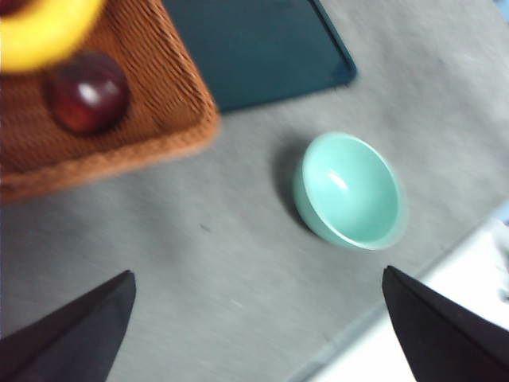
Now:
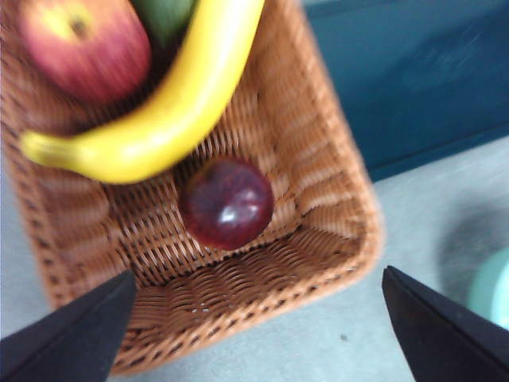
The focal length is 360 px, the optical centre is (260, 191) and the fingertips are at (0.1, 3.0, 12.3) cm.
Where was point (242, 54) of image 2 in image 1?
out of view
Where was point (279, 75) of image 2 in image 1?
[130, 11]
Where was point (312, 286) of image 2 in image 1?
[163, 143]
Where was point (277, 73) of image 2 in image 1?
[129, 10]
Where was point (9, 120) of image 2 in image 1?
out of view
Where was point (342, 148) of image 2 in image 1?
[182, 54]
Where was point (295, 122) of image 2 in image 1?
[146, 45]
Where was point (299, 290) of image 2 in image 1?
[151, 144]
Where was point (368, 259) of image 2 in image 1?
[207, 128]
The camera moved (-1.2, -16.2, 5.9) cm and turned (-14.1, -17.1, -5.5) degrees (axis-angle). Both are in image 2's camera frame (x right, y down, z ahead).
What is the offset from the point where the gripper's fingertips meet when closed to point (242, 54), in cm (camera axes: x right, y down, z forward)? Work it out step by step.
In image 1: out of view, so can't triangulate
Depth by eye ≈ 23.4 cm
Right of the camera = (x - centre x) × depth / focal length = (242 - 260) × 23.4 / 360 = -1.2 cm
Down from the camera = (y - centre y) × depth / focal length = (54 - 191) × 23.4 / 360 = -8.9 cm
From the fingertips = (right, down, depth) - fingertips = (-1.2, -8.9, 23.4) - (0.1, 3.0, 12.3) = (-1.3, -11.9, 11.1) cm
Would the fingertips close on that exact spot? no
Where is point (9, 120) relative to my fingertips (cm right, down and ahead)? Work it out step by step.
In image 1: out of view, so can't triangulate
Depth by eye ≈ 19.9 cm
Right of the camera = (x - centre x) × depth / focal length = (9 - 260) × 19.9 / 360 = -13.9 cm
Down from the camera = (y - centre y) × depth / focal length = (120 - 191) × 19.9 / 360 = -3.9 cm
From the fingertips = (right, down, depth) - fingertips = (-13.9, -3.9, 19.9) - (0.1, 3.0, 12.3) = (-14.0, -6.9, 7.6) cm
Would the fingertips close on that exact spot? no
